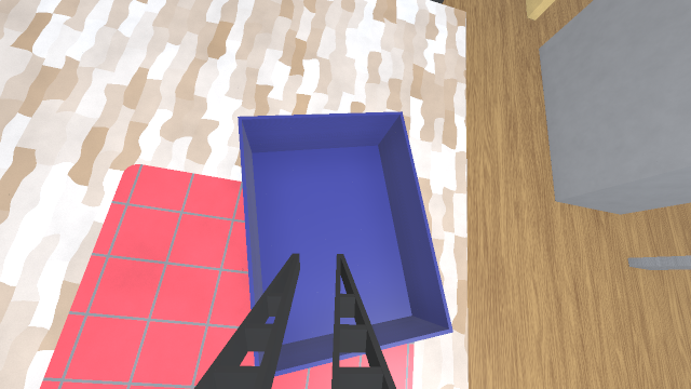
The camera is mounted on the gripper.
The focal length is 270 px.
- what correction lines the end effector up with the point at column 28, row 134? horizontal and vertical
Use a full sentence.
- Pointing the fingers straight at the point at column 28, row 134 calls for a shift of 283mm to the left and 39mm up.
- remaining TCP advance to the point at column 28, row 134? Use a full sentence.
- Counting only the direction the gripper points, the point at column 28, row 134 is ahead of the jaw tips by 152mm.
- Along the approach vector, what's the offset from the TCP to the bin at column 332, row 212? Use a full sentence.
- Moving straight along its axis, the tool tip reaches the level of the bin after 156mm.
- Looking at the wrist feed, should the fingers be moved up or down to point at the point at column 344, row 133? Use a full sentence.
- The gripper, to aim squarely at the point at column 344, row 133, must move in the image up.
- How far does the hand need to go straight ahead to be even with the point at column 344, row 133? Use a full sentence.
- Depth-wise, along the approach, the point at column 344, row 133 lies in front of the fingers by 174mm.
